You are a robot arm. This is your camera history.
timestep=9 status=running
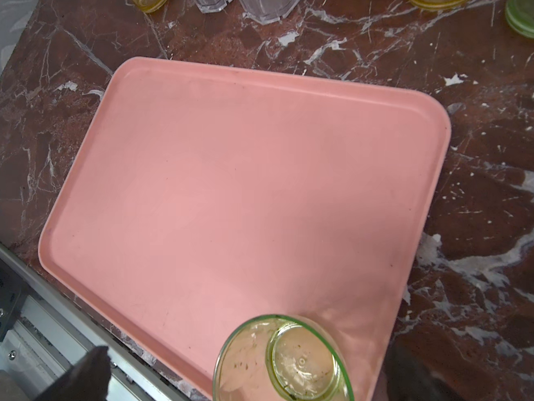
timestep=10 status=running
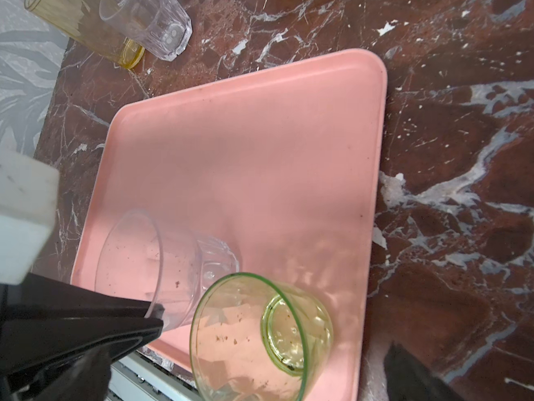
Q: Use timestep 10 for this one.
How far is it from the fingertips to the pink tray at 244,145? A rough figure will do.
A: 0.21 m
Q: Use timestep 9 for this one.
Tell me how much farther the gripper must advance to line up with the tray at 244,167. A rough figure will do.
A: 0.19 m
